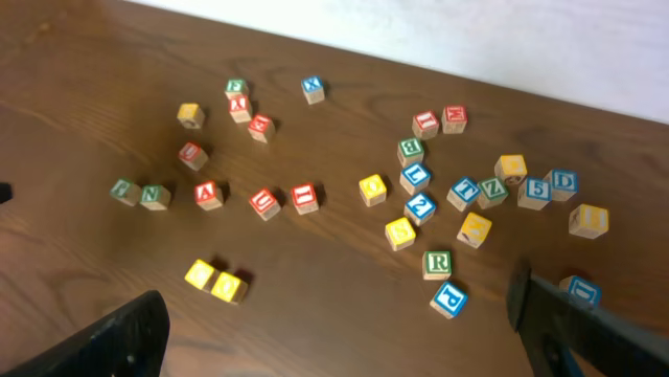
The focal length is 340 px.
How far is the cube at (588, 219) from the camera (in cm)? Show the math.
Real size: about 4.0 cm
Endpoints: (585, 237), (592, 207)
Size in pixels = sqrt((592 - 585)^2 + (237 - 207)^2) = 31 px
Depth = focal length * real size / size in pixels = 340 * 4.0 / 31 = 43.9 cm
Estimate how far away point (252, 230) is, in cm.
49.6
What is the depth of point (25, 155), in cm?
61.4
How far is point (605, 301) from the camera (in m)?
0.405
